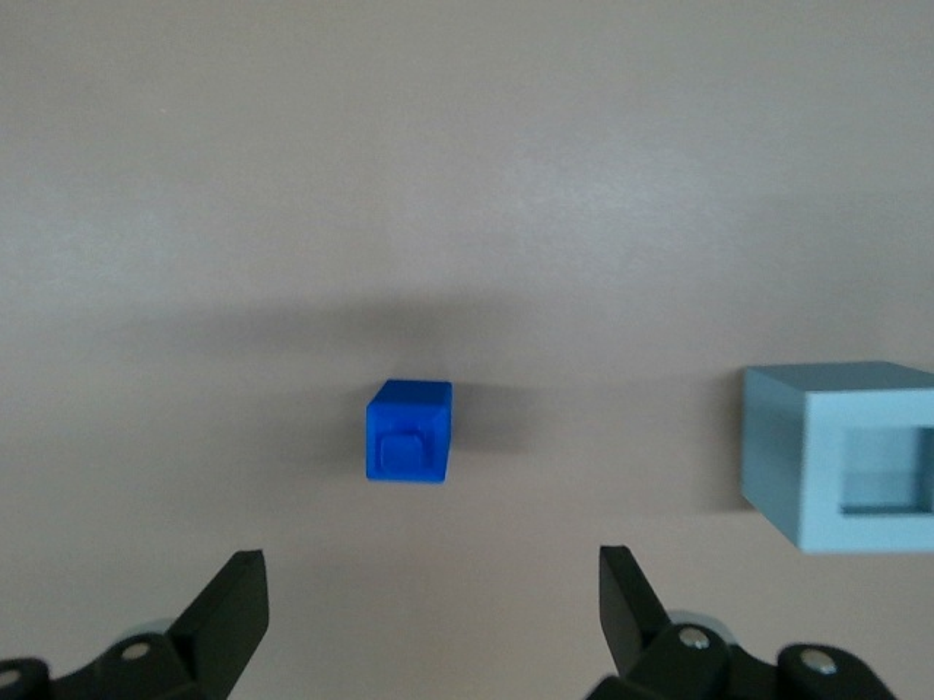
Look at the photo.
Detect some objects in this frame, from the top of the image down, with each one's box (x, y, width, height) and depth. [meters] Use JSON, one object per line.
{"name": "light blue box", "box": [741, 362, 193, 191], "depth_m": 0.300}
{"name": "blue cube", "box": [366, 379, 86, 104], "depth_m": 0.312}

